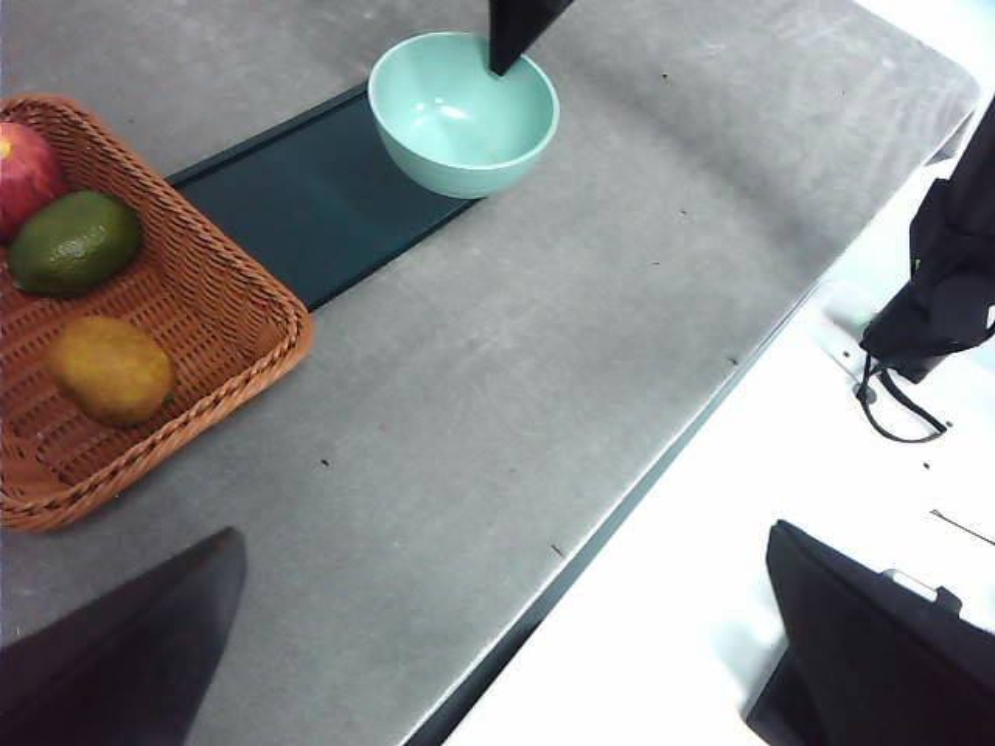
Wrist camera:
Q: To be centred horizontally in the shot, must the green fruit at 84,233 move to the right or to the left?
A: right
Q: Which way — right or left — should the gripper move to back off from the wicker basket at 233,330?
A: right
